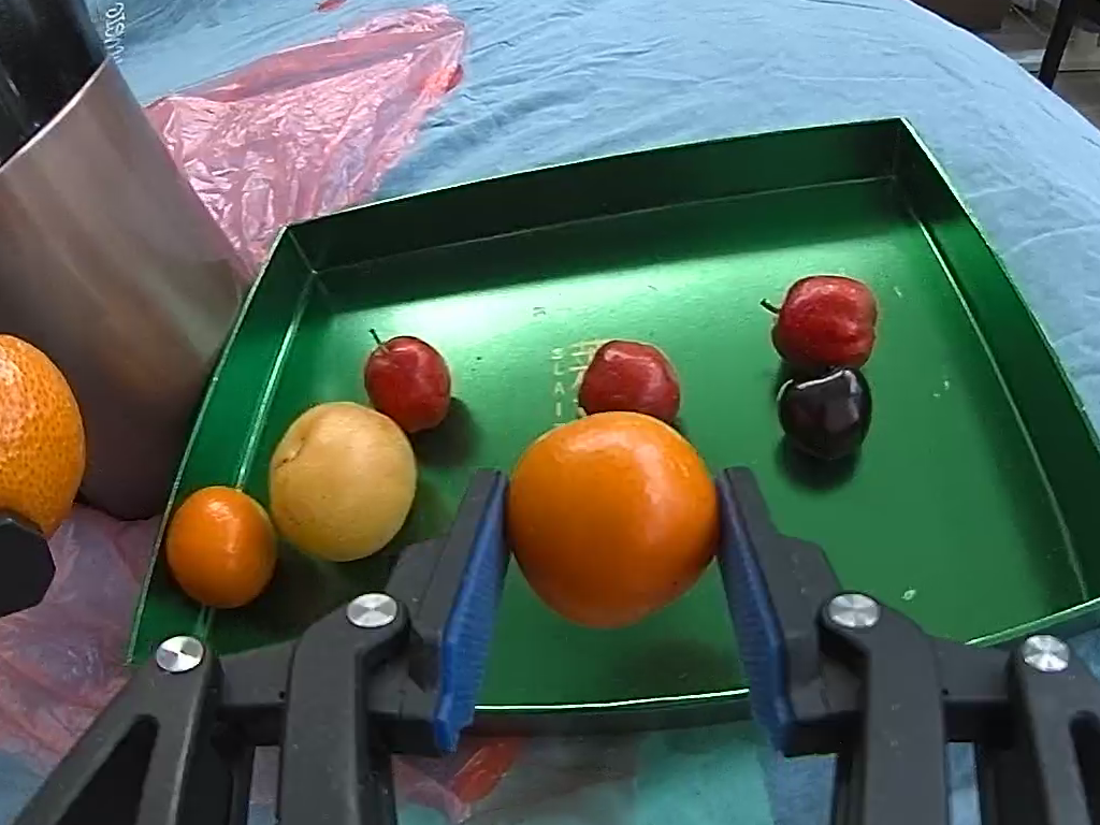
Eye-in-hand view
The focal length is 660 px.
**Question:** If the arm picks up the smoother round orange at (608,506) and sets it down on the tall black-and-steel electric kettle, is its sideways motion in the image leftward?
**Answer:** yes

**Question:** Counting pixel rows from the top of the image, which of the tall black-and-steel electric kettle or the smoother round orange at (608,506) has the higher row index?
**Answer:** the smoother round orange

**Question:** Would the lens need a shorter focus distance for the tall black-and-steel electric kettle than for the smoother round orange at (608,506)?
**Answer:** no

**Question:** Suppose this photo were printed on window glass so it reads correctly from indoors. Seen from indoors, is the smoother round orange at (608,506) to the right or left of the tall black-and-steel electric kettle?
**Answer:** right

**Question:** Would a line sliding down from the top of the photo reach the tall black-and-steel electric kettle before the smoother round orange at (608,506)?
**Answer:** yes

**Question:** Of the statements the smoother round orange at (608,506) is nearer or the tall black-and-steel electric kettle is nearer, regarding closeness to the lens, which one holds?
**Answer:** the smoother round orange is nearer

